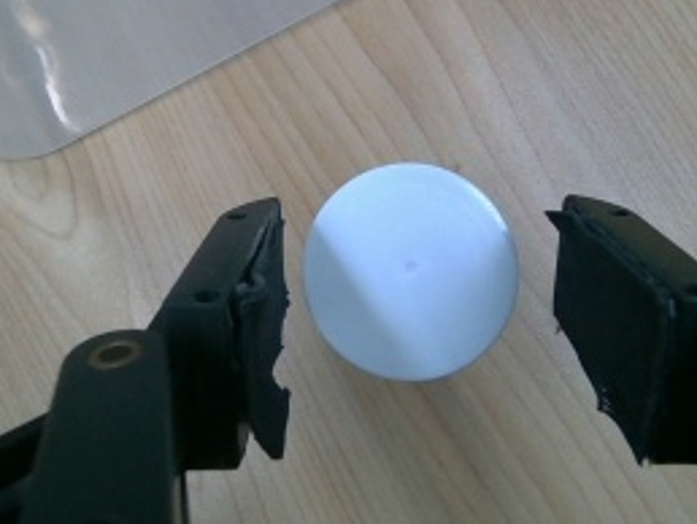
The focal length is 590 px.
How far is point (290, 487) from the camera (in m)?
0.152
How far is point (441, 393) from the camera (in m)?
0.156
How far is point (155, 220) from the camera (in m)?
0.162
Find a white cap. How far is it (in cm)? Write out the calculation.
Pixel: (409, 247)
Edge pixels: (303, 272), (517, 272)
Span in pixels = 517 − 303 = 214 px
Physical span ≈ 3.9 cm
Depth = focal length × physical span ÷ span in pixels = 590 × 3.9 ÷ 214 = 10.8 cm
